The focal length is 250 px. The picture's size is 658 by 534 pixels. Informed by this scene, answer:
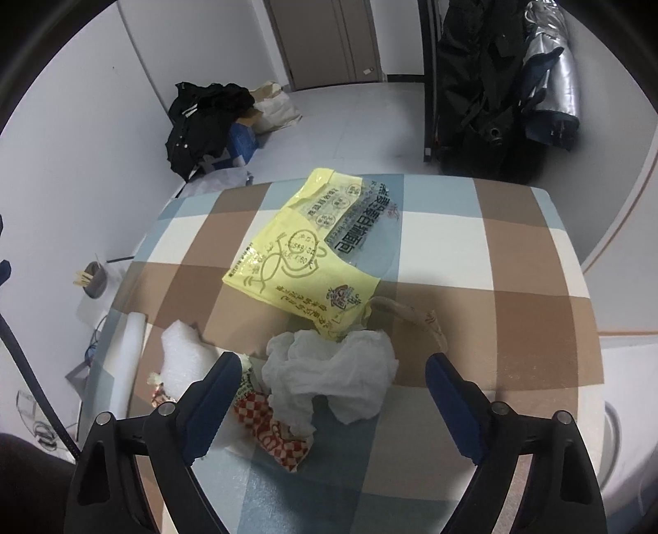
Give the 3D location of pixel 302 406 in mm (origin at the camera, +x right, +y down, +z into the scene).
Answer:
(-16, 58, 111)

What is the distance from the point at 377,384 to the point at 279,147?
4.403ft

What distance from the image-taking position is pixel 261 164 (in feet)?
3.585

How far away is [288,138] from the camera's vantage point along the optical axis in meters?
1.207

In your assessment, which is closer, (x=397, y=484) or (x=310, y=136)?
(x=397, y=484)

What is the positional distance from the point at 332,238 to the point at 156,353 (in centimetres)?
16.3

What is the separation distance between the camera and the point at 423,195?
0.186m

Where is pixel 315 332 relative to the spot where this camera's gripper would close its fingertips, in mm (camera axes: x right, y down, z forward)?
(-12, -11, 2)

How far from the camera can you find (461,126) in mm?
267

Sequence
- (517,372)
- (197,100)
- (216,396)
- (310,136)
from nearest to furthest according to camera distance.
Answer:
(216,396), (517,372), (197,100), (310,136)

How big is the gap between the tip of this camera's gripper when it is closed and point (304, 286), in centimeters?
4.6

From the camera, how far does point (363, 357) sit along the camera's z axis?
108 mm

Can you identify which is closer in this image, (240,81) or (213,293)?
(213,293)

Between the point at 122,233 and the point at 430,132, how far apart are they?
126.3 centimetres

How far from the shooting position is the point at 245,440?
12.0 cm

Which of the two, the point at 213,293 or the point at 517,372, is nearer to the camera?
the point at 517,372

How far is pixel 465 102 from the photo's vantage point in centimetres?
24.0

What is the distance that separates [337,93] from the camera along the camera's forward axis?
1558 mm

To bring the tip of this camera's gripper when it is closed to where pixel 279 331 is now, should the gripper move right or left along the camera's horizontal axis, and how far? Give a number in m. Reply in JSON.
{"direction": "left", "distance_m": 0.035}

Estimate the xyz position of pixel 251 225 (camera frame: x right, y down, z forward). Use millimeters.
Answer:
(-73, -51, 207)

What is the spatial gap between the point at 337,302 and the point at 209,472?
0.136m

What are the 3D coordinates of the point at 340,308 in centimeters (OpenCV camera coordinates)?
(0.3, 1.3, 13.6)

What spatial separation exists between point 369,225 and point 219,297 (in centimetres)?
12.2

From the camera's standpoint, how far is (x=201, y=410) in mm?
69

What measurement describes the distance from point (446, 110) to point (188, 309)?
0.400 meters

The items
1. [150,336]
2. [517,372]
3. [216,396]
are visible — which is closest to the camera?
[216,396]

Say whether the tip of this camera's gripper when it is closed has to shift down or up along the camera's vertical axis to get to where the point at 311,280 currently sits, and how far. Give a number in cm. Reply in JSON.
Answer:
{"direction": "up", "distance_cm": 3.9}
